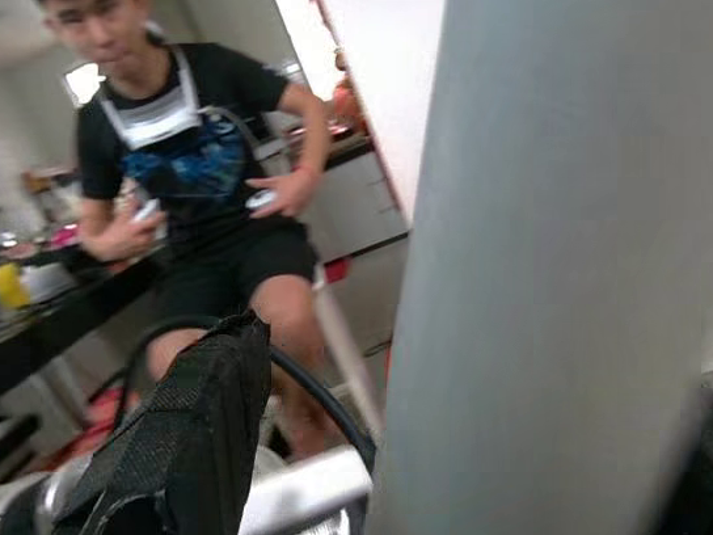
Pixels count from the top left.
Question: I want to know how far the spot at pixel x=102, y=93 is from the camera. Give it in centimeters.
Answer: About 113.2 centimeters.

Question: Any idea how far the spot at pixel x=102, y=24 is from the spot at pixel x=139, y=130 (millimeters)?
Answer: About 225 millimeters.

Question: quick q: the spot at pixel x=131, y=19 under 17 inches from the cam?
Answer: No.

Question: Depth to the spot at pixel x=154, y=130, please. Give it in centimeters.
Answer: About 114.5 centimeters.

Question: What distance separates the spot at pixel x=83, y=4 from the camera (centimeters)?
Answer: About 95.3 centimeters.

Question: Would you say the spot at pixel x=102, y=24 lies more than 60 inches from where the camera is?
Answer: No.

